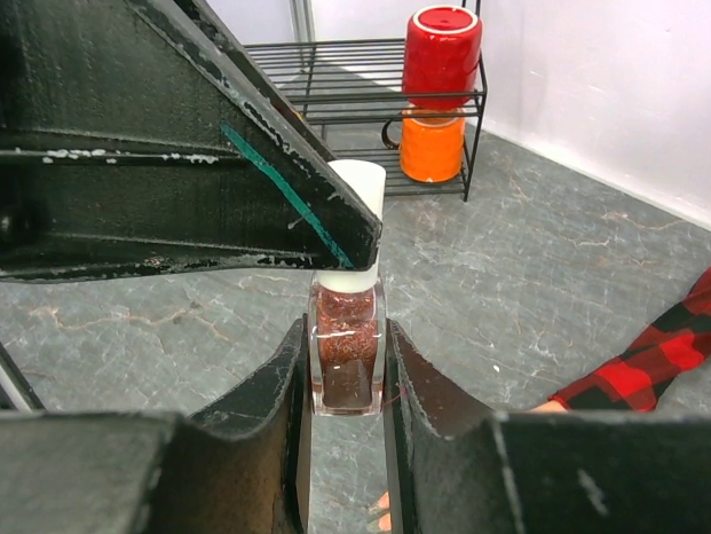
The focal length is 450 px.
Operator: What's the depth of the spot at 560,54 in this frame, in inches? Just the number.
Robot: 23.7
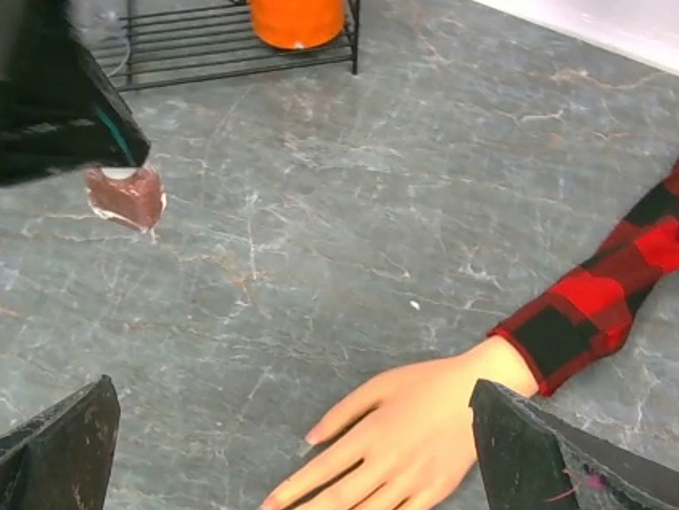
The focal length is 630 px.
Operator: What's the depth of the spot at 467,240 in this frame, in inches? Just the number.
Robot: 19.8
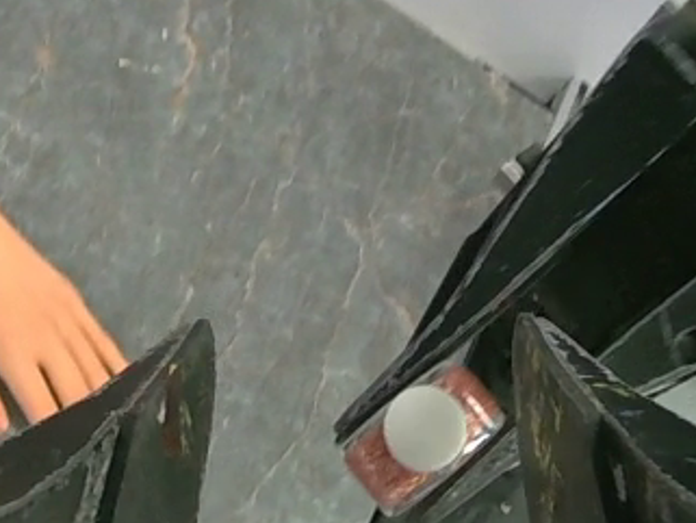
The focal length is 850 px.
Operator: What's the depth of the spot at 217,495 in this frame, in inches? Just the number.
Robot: 20.5
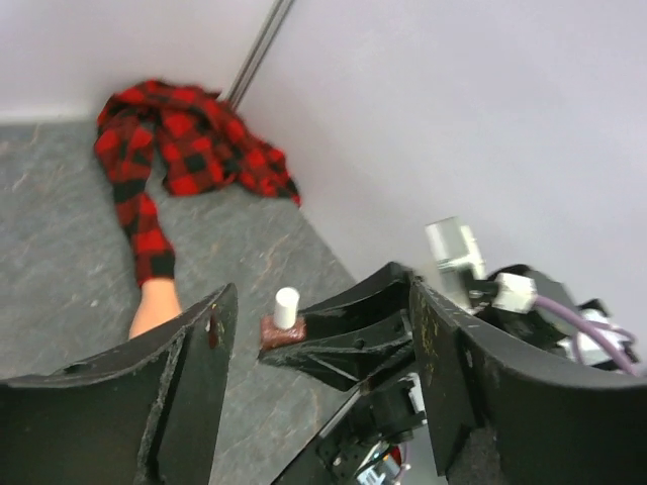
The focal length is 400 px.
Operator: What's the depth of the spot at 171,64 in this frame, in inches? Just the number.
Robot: 31.5
